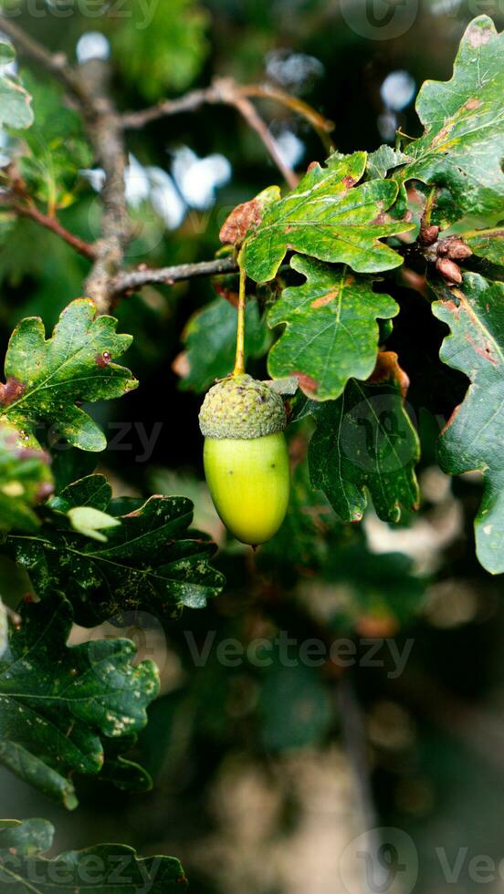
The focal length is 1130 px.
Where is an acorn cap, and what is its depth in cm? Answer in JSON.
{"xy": [241, 410], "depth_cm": 19.7}
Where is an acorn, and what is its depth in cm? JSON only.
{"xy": [246, 457], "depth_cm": 19.9}
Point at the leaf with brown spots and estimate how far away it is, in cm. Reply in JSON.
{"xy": [123, 558], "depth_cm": 19.9}
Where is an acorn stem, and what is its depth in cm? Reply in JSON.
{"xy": [240, 326], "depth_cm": 19.8}
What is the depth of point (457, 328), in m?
0.194
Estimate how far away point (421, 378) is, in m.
0.221
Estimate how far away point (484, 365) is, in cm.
19.4
